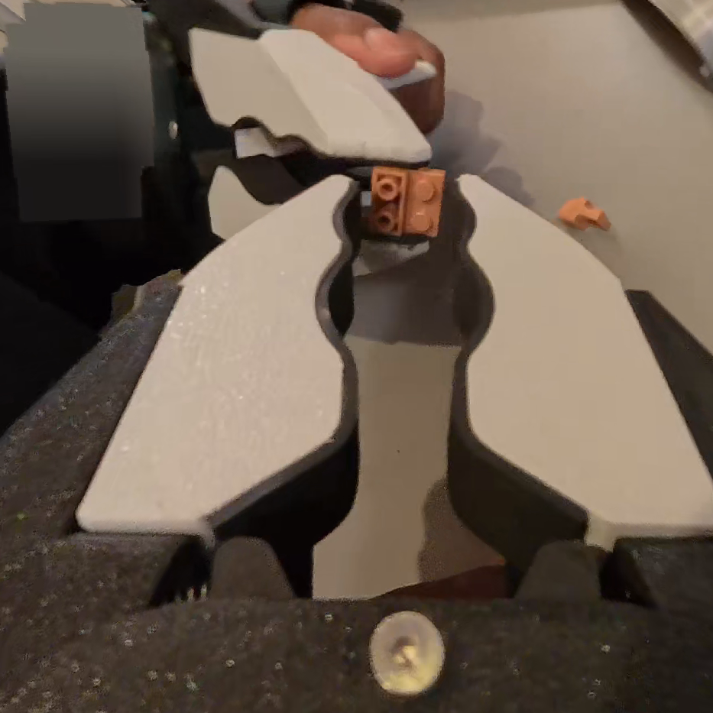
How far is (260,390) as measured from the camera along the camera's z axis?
8.1cm

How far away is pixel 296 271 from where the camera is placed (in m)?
0.10

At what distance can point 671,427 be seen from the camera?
74 mm

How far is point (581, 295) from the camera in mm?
91

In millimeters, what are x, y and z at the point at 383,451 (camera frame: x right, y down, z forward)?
(11, 31, 231)

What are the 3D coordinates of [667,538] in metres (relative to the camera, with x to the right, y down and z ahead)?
(0.032, 0.018, 0.066)

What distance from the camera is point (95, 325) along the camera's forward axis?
1.352ft

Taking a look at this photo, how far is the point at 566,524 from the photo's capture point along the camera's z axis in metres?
0.07

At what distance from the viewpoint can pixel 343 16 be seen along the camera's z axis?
0.521 feet

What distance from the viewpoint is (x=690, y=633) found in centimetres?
5.5

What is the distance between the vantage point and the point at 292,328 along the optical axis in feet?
0.29

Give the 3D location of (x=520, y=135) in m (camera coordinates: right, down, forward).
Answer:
(0.070, -0.093, 0.241)
